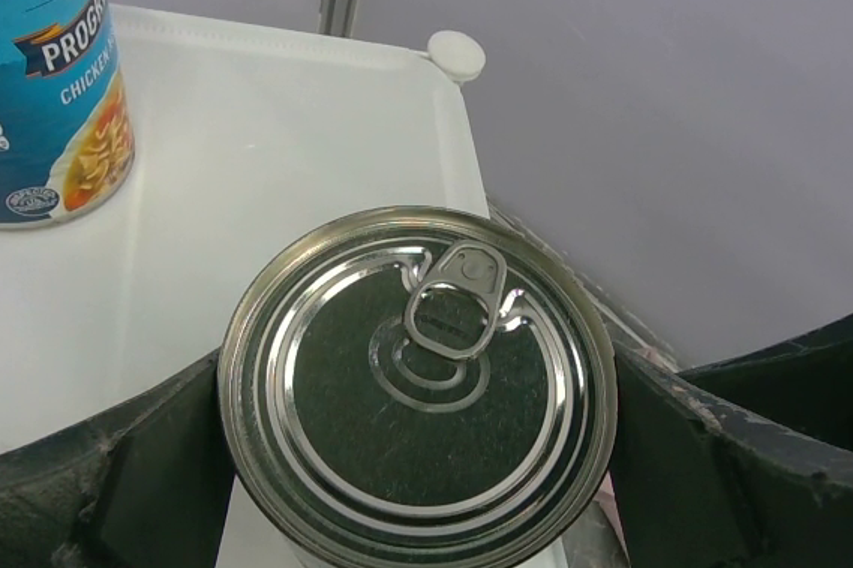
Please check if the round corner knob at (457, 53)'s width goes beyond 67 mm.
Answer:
Nope.
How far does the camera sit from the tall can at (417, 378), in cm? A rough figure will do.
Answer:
The camera is 11 cm from the tall can at (417, 378).
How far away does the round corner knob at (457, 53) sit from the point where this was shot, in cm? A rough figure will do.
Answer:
I'd say 34 cm.
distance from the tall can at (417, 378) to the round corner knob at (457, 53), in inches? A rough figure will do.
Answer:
Estimated: 11 in.
